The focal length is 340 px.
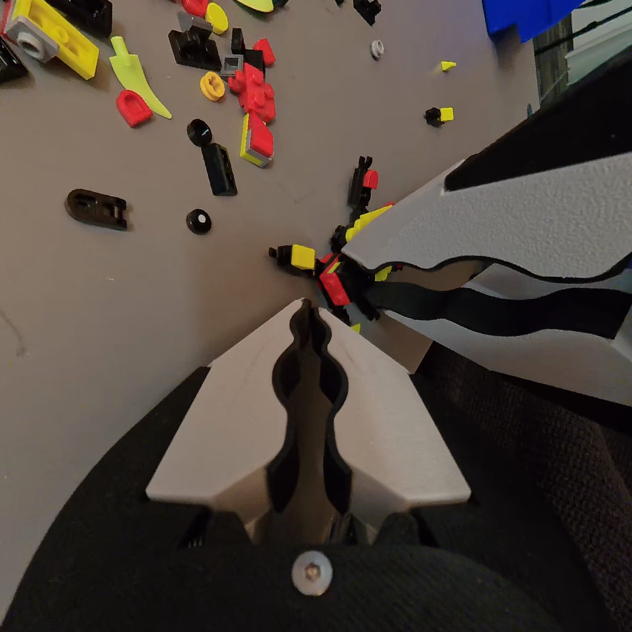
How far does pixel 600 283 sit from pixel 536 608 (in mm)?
88

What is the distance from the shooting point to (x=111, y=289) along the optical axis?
0.099 metres

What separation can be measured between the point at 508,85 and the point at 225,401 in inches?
19.35

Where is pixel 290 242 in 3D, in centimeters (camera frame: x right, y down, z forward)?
(-1.1, -3.1, 15.1)

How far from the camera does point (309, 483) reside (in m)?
0.152

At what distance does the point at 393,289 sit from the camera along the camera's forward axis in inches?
5.59

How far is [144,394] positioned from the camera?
0.103 meters

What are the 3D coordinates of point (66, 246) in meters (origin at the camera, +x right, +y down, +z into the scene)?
(-0.066, -0.018, 0.092)

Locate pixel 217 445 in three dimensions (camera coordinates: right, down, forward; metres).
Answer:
(-0.021, 0.028, 0.072)

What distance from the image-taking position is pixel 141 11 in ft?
0.362

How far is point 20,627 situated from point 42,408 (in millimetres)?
53

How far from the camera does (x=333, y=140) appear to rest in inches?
6.88

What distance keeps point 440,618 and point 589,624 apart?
0.022 metres

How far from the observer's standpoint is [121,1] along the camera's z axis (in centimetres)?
10.6

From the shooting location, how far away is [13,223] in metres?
0.085

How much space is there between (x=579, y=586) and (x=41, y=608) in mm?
80

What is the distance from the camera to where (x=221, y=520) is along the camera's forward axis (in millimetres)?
57
